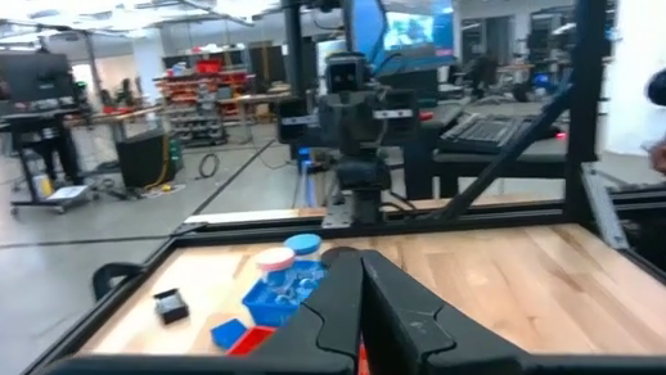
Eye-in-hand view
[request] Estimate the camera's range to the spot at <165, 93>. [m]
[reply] 5.10
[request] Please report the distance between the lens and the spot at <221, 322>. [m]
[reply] 0.52
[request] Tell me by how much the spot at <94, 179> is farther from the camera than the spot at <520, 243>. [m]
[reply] 3.76
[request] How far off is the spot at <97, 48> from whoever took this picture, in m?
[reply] 4.89
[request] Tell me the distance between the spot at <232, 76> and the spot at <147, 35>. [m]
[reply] 1.10
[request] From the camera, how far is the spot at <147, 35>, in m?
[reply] 4.93
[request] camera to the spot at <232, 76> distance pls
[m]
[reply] 5.14
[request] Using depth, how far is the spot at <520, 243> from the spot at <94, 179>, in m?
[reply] 4.74
